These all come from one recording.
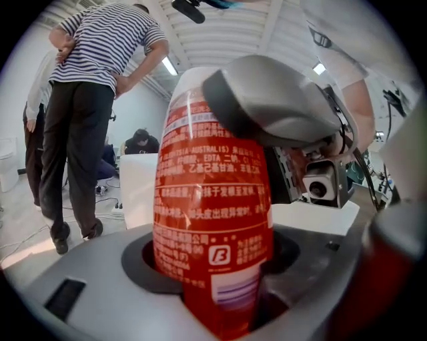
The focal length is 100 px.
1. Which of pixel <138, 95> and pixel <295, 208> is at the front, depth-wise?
pixel <295, 208>
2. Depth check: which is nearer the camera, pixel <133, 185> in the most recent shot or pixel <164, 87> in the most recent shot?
pixel <133, 185> in the most recent shot
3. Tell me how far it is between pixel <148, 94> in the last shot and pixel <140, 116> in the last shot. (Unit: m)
0.87 metres
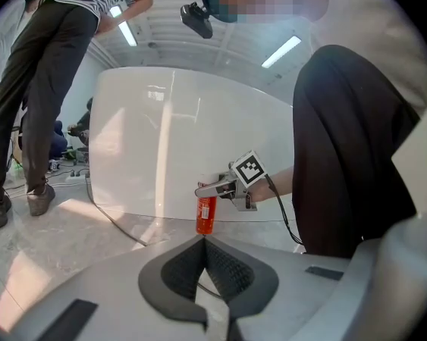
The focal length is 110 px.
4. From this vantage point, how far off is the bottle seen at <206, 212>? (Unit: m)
0.33 metres
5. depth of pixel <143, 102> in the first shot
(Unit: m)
2.60 metres
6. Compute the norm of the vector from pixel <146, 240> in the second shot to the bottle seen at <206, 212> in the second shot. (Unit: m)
0.22 metres
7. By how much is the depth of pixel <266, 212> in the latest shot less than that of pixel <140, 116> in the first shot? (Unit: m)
2.15 metres
